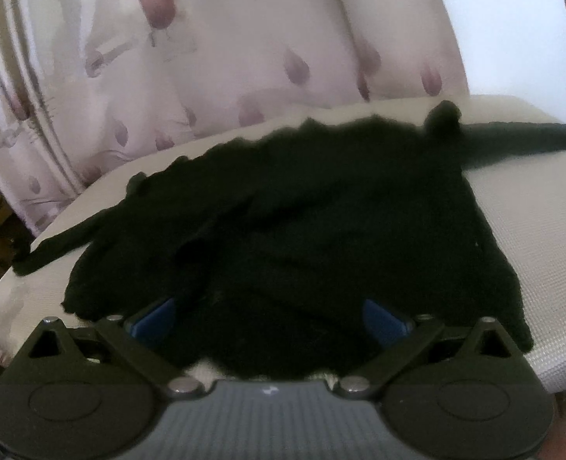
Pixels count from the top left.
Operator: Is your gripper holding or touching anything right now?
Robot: No, the gripper's jaws are open with nothing held between them.
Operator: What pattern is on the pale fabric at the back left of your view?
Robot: It has scattered dark reddish-purple motifs on a pale pinkish background.
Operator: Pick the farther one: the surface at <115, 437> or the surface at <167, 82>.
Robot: The surface at <167, 82>.
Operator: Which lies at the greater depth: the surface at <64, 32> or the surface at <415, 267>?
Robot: The surface at <64, 32>.
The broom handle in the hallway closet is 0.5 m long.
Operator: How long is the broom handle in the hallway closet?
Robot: The broom handle is 0.5 m long.
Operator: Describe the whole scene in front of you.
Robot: A dark, nearly black garment is spread out on a light beige surface, with narrow strips reaching out to the left and right. Behind it is a pale raised backing, partly covered on the left by patterned fabric. Your black gripper fills the bottom of the view.
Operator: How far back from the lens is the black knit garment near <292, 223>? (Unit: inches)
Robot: About 11.1 inches.
